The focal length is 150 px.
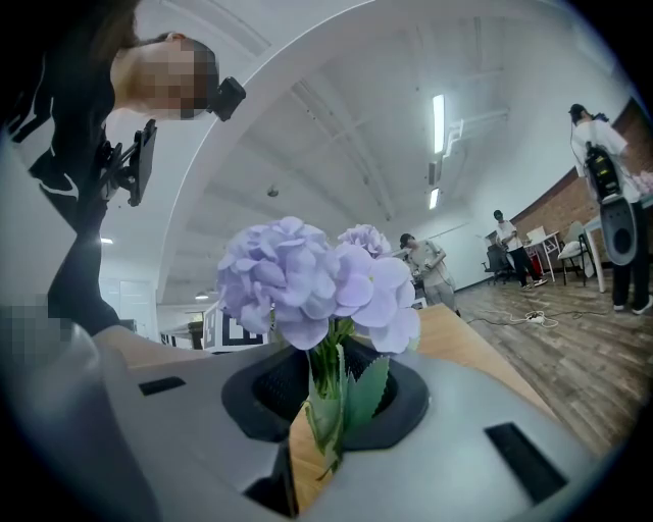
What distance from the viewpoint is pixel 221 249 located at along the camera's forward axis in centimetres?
442.7

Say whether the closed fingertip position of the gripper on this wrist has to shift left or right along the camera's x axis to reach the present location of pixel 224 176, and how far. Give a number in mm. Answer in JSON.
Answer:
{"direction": "left", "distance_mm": 1999}

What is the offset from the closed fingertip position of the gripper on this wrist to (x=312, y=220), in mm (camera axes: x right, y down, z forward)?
(-502, -1378, 4941)

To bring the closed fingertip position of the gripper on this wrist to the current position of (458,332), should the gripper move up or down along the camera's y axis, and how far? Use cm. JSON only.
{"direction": "down", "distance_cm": 19.5}

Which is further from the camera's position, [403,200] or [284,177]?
[403,200]

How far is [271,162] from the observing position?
8.353 feet

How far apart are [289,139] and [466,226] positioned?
20.564ft

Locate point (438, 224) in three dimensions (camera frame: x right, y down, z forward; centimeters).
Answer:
(418.9, -135.0, 506.3)

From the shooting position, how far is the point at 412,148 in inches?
107.79

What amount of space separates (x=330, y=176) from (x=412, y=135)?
200.8 cm

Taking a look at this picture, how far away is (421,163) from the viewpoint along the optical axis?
323.0cm

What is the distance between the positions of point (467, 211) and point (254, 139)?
271.53 inches

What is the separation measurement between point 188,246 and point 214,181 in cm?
268.7

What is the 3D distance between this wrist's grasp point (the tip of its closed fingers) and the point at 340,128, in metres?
2.945

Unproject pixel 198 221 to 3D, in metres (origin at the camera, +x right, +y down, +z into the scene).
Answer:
(-3.363, -1.002, 3.254)

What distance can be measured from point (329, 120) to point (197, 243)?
4.687 metres

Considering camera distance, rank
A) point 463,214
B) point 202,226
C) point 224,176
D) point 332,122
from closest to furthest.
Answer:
point 332,122 < point 224,176 < point 202,226 < point 463,214

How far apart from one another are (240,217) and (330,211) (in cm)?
265.6

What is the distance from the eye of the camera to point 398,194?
450.3 centimetres

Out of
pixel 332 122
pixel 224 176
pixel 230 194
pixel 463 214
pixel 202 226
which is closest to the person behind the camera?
pixel 332 122

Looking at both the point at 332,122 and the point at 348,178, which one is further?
the point at 348,178

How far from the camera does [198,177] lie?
1.014 m

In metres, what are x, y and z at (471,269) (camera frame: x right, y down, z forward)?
(5.110, 0.335, 4.298)

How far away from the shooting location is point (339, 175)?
131.72 inches

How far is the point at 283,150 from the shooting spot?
2390 millimetres

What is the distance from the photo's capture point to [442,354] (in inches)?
13.23

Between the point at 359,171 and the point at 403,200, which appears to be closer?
the point at 359,171
